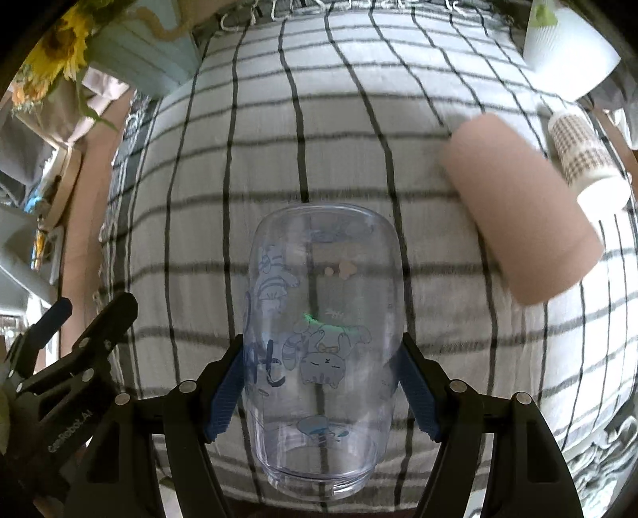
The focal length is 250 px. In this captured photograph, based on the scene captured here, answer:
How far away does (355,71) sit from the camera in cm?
17.4

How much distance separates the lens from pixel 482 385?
130mm

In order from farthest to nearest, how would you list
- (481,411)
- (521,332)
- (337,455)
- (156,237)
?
(156,237)
(521,332)
(337,455)
(481,411)

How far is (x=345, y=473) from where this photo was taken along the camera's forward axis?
0.078 m

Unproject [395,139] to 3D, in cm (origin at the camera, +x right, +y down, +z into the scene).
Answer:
(5.5, -10.1, 15.9)

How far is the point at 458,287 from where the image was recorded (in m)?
0.142

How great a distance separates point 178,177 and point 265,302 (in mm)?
173

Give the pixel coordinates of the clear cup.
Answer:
(323, 339)

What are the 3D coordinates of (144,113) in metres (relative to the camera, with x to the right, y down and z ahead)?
(-0.249, -0.224, 0.218)

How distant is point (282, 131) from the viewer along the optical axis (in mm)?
174

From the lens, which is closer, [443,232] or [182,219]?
[443,232]

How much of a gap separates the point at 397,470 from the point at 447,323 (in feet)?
0.377

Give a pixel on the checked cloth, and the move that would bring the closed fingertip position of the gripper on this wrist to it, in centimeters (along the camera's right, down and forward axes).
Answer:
[359, 120], offset (2.8, -15.8, 3.7)

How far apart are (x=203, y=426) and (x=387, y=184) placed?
0.167m

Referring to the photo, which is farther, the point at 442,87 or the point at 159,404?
the point at 442,87

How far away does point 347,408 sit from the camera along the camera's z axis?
0.081 metres

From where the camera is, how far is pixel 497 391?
127 millimetres

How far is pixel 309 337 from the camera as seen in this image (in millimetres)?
84

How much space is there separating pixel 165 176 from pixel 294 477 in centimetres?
25.2
